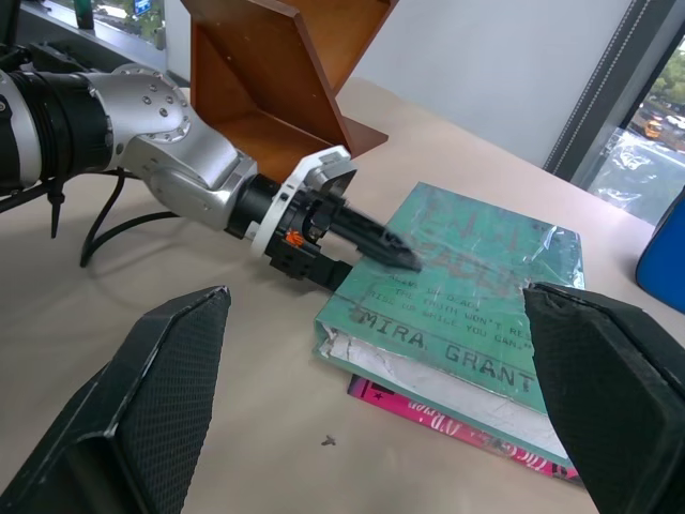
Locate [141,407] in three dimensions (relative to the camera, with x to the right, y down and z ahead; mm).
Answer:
(-28, 22, 61)

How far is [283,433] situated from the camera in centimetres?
24.4

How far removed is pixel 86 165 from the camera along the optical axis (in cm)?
24.6

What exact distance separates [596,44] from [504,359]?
0.71m

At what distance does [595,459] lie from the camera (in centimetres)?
7.1

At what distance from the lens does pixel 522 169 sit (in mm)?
641

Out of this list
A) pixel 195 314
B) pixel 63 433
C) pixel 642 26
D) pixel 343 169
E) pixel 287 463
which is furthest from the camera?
pixel 642 26

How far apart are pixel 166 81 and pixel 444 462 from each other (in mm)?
300

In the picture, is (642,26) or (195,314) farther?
(642,26)

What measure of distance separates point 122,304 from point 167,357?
256mm

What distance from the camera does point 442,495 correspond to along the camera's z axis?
0.23 meters

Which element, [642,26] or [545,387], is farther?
[642,26]

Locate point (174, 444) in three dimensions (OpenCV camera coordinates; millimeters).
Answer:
(-27, 32, 70)

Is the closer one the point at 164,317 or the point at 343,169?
the point at 164,317

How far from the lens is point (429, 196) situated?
15.82 inches

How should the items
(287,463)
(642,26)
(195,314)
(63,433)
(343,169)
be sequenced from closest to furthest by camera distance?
(63,433), (195,314), (287,463), (343,169), (642,26)

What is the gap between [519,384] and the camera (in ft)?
0.78

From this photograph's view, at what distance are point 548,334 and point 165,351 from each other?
7.7cm

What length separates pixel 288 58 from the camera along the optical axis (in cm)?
40.3

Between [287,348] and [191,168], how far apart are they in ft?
0.45

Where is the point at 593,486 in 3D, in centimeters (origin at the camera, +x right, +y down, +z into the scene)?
(4.5, 4.0, 7.2)

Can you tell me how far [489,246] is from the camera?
34.9 cm

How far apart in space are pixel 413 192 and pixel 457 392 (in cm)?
21.7
